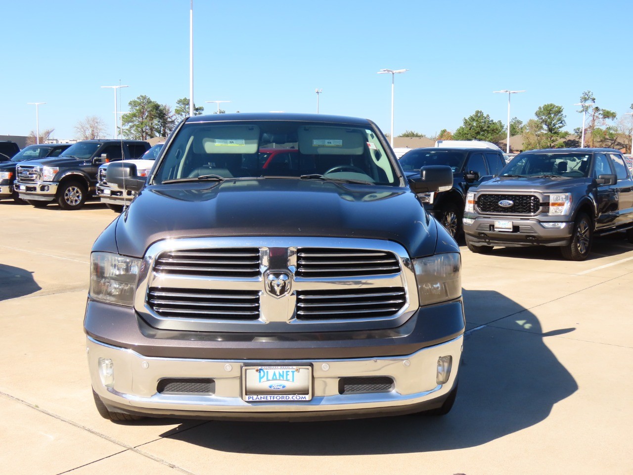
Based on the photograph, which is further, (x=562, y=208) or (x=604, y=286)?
(x=562, y=208)

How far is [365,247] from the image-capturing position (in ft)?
10.6

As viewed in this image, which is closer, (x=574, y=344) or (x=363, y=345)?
(x=363, y=345)

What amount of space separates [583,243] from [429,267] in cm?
851

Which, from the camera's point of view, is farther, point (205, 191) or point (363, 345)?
point (205, 191)

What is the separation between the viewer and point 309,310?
10.5 feet

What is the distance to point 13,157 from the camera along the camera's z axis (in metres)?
24.7

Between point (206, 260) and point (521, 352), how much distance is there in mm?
3320

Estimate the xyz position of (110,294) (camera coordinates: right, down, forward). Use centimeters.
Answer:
(-102, 28, 335)

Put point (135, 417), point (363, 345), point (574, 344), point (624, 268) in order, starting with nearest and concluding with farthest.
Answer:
point (363, 345) < point (135, 417) < point (574, 344) < point (624, 268)

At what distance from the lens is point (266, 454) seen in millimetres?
3574

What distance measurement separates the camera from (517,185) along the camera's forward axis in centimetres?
1101

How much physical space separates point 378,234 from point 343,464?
1.20 metres

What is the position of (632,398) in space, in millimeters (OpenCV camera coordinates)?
(2120, 1076, 4543)

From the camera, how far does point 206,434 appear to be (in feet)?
12.6

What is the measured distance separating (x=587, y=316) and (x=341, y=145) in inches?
138

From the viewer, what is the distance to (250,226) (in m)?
3.26

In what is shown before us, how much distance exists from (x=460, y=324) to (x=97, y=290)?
185 cm

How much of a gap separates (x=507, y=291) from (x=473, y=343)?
2568mm

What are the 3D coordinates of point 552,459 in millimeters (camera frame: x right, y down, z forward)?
(1243, 1170, 3568)

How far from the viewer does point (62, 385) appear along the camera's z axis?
4562 mm

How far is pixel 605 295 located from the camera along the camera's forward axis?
8000 mm

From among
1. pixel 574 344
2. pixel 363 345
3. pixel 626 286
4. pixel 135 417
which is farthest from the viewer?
pixel 626 286
